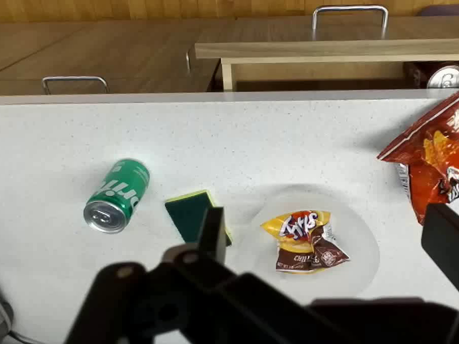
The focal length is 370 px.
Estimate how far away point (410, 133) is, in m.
0.460
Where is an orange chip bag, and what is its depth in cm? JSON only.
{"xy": [427, 149], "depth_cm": 44.1}
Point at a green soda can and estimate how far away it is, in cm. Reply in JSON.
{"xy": [111, 205], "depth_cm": 45.3}
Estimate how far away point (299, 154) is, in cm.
52.4
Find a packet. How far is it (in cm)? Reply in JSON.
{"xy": [310, 253], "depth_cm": 56.7}
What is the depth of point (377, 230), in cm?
59.6
